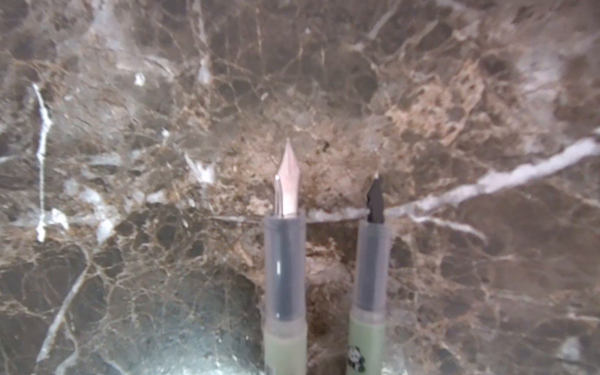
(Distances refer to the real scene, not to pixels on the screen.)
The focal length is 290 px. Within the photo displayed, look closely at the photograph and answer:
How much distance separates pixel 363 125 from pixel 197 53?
6.3 centimetres

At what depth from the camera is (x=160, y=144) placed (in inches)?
4.09

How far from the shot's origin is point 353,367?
3.66 inches

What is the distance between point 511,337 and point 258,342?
0.09 metres

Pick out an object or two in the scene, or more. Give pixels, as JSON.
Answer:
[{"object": "fountain pen", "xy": [285, 334]}, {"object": "bare metal nib", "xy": [289, 179]}]

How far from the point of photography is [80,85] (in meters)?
0.10

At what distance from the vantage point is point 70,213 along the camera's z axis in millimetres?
104

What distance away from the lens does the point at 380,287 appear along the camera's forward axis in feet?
0.31

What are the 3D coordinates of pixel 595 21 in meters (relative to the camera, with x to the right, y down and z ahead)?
(0.092, -0.048, 0.102)

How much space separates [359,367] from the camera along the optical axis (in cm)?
9.2

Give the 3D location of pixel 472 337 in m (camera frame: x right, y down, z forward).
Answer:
(0.060, 0.050, 0.102)

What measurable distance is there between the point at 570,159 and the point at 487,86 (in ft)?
0.12

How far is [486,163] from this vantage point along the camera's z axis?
102 millimetres

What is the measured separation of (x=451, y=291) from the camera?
102mm

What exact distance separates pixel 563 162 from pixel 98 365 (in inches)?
7.18
